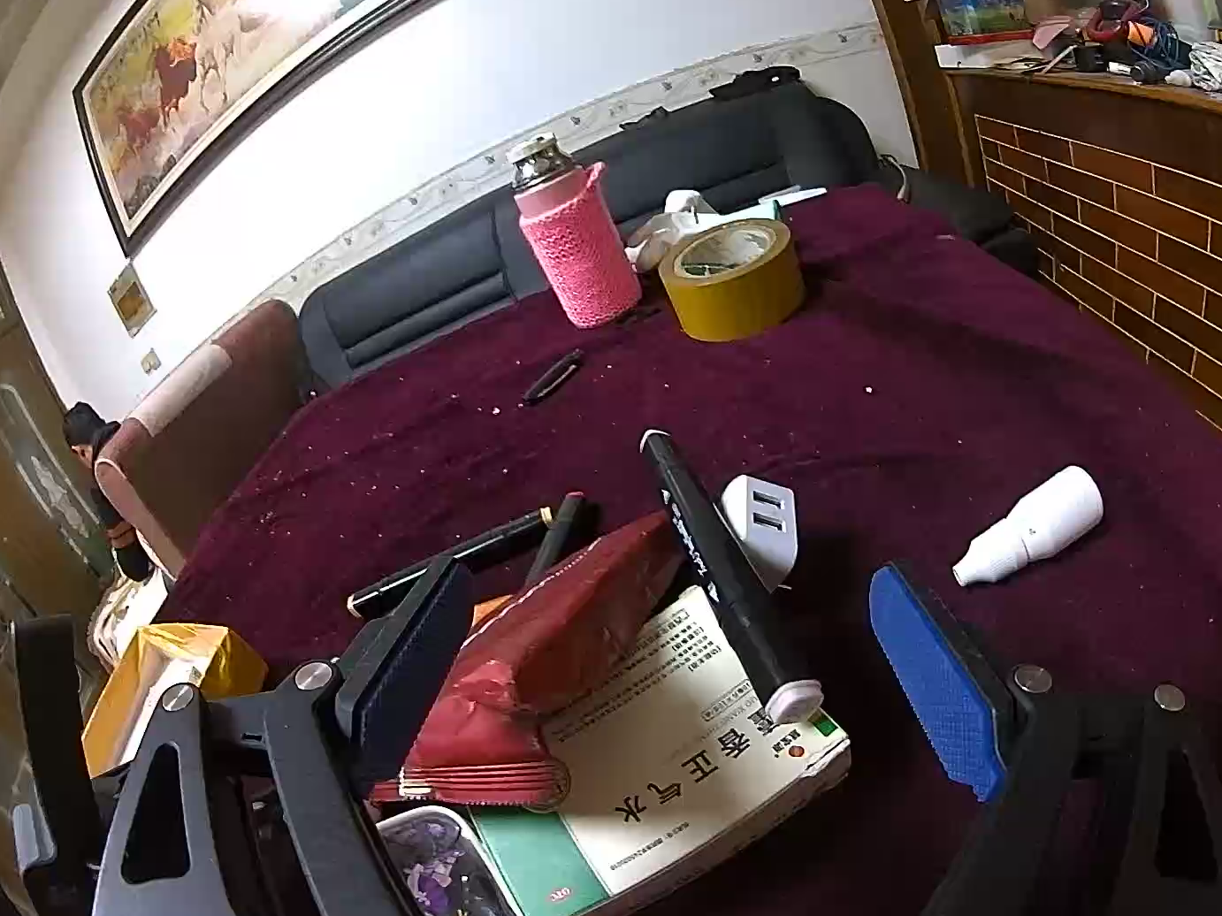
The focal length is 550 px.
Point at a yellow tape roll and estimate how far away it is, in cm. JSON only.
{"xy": [735, 278], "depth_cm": 37.2}
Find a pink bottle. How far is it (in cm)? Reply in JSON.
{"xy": [568, 226], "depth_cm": 45.3}
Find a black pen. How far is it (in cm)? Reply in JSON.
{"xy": [558, 374], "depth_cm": 44.7}
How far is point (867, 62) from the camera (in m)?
1.414
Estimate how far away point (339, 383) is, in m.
1.527
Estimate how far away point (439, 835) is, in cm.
13.2
